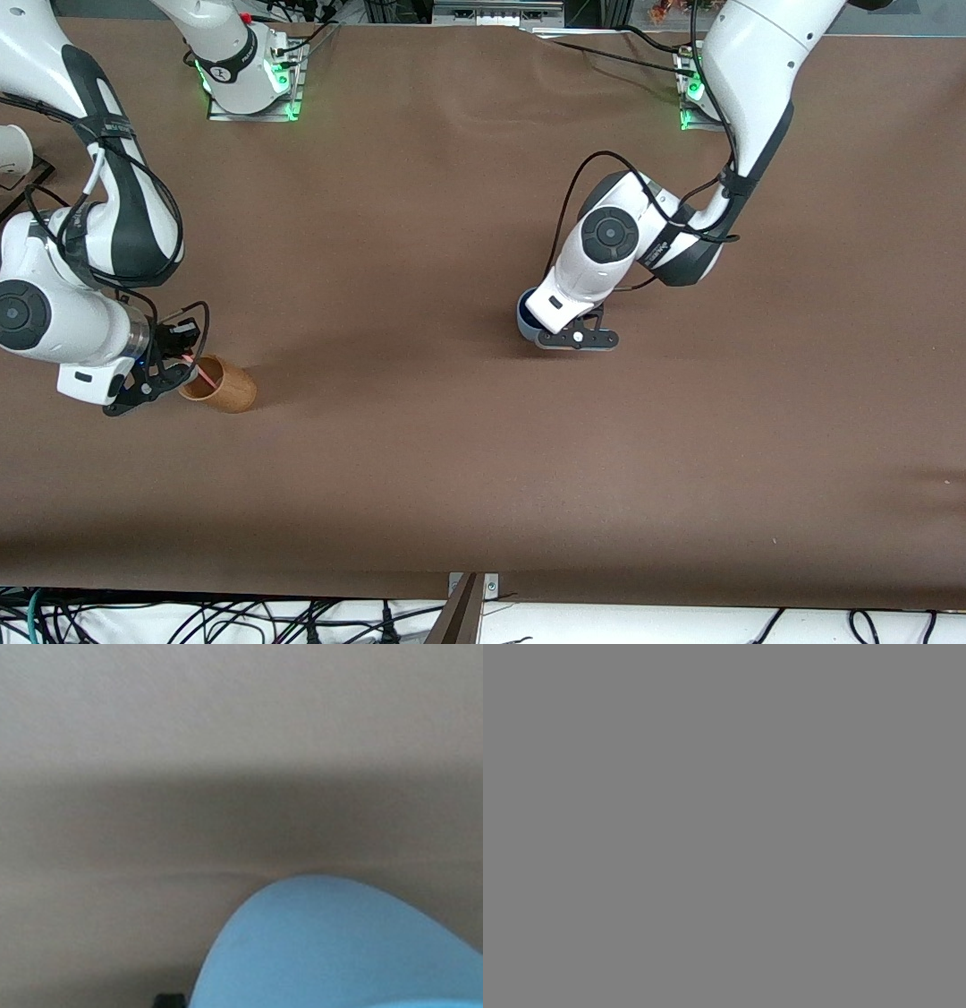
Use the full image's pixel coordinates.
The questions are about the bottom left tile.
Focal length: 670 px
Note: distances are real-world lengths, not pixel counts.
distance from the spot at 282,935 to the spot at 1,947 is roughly 5 inches
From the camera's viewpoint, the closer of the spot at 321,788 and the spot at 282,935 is the spot at 282,935.
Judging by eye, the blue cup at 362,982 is 4 inches from the camera.
